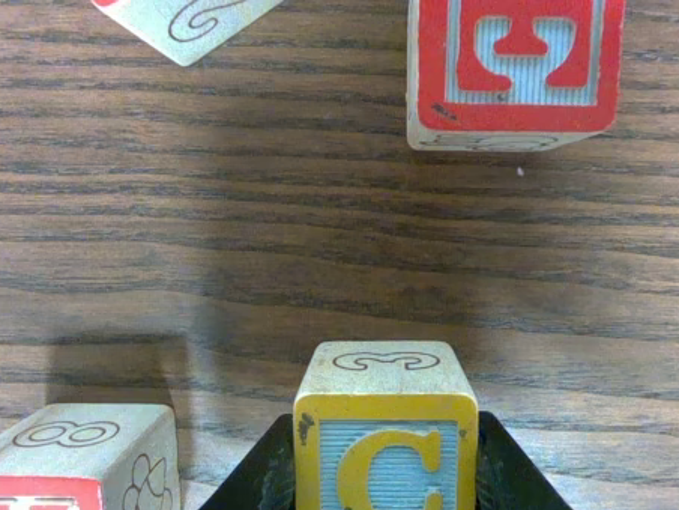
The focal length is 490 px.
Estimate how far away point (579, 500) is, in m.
0.11
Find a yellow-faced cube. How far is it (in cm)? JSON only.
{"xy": [386, 405], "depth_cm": 7.5}
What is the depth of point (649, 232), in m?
0.10
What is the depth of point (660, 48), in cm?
9.9
